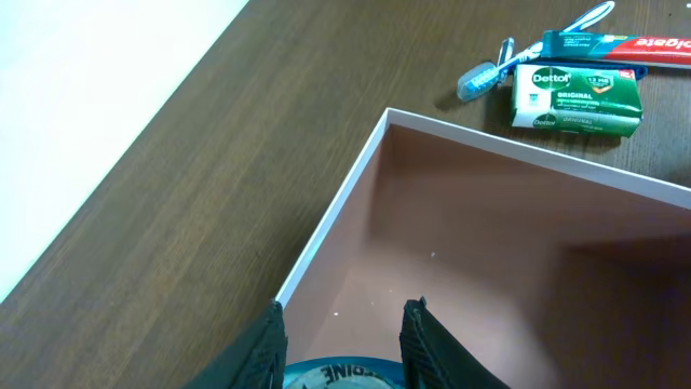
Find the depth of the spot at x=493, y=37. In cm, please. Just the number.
35.9

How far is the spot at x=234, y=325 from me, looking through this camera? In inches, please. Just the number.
10.2

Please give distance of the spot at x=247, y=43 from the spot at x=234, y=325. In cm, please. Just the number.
32.9

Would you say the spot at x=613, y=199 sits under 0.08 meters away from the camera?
nope

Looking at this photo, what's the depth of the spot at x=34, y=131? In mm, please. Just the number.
292

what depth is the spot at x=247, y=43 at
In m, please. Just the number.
0.426

